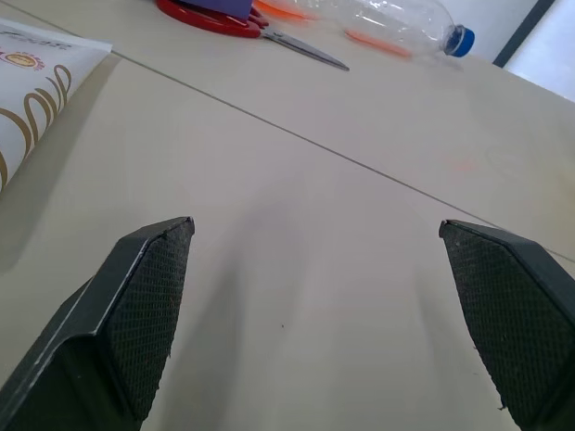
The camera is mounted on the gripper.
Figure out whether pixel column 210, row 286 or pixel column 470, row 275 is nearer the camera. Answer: Pixel column 470, row 275
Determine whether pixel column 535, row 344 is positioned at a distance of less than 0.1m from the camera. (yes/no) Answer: Yes
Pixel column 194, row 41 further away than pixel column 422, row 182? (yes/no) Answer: Yes
